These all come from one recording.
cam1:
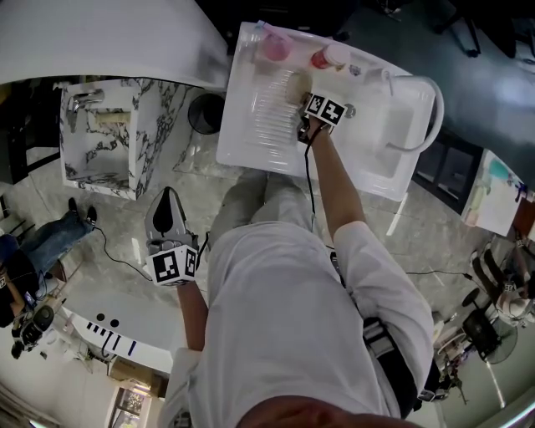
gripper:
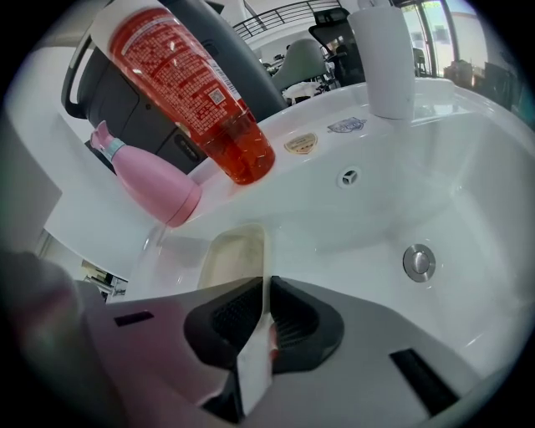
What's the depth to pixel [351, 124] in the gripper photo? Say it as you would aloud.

one hundred four millimetres

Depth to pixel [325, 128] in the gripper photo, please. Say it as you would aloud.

one hundred eighteen millimetres

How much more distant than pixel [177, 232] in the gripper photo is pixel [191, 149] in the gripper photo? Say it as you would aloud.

one hundred twelve millimetres

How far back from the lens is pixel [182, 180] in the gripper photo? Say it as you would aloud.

one hundred fifty-four millimetres

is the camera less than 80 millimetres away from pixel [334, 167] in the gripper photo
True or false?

false

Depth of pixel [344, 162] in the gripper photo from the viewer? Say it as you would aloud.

one hundred millimetres

